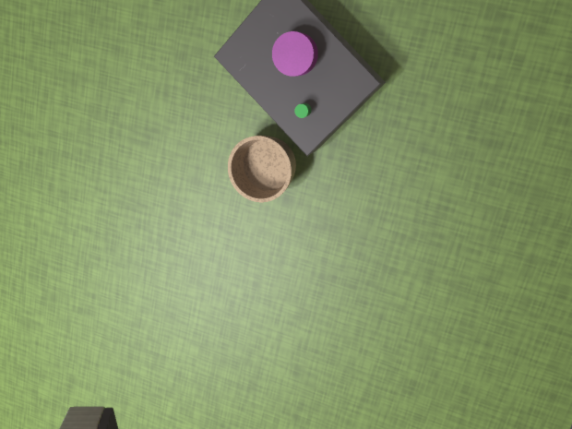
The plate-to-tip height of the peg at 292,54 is 0.010 m.
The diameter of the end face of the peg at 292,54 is 0.023 m.
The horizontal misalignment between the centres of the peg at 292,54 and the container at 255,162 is 0.068 m.
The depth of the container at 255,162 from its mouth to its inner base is 0.015 m.
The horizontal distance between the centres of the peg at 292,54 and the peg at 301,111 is 0.030 m.
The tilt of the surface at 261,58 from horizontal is 0 deg.
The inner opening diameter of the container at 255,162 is 0.035 m.
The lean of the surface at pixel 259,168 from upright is 90 deg.
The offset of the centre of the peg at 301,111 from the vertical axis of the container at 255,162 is 0.044 m.
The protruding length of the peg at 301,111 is 0.007 m.
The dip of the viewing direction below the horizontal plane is 68 deg.
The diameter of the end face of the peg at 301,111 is 0.007 m.
